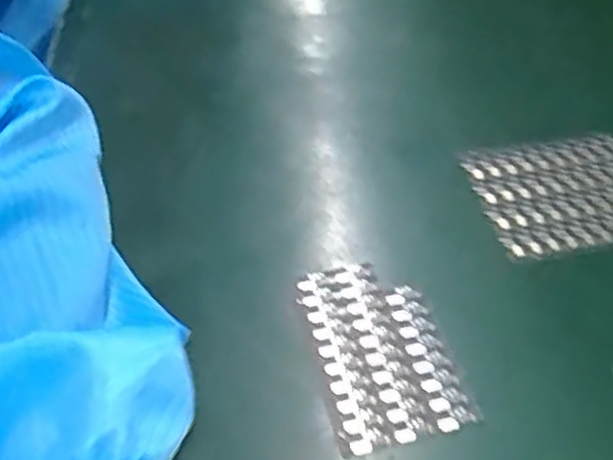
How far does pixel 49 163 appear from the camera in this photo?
344mm

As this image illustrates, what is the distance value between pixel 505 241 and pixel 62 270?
0.221 meters

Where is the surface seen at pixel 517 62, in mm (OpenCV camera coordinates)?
(230, -183, 823)

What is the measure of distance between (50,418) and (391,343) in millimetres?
156

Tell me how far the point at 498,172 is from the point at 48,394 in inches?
10.76

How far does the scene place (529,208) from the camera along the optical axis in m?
0.412

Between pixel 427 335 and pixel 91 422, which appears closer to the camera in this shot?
pixel 91 422

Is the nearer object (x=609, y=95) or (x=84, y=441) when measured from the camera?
(x=84, y=441)

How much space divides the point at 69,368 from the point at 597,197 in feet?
0.962

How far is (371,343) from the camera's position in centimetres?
35.6

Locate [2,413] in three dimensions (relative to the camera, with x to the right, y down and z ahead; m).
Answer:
(-0.105, 0.063, 0.266)

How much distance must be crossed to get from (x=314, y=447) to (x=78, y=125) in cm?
51.3

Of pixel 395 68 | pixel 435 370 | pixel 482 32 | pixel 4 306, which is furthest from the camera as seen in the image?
pixel 395 68

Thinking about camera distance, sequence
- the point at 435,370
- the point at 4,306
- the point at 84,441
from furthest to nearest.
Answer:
1. the point at 435,370
2. the point at 4,306
3. the point at 84,441

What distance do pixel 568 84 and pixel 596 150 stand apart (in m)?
0.372

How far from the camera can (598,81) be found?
2.451 ft

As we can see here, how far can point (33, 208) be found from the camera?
326 mm

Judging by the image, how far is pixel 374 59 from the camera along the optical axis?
0.988 meters

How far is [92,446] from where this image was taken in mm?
267

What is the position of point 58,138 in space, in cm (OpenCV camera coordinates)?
(-11.3, -4.2, 35.1)

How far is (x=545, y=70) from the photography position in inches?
31.57

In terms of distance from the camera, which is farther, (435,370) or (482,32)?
(482,32)

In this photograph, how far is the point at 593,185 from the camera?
42.3 cm
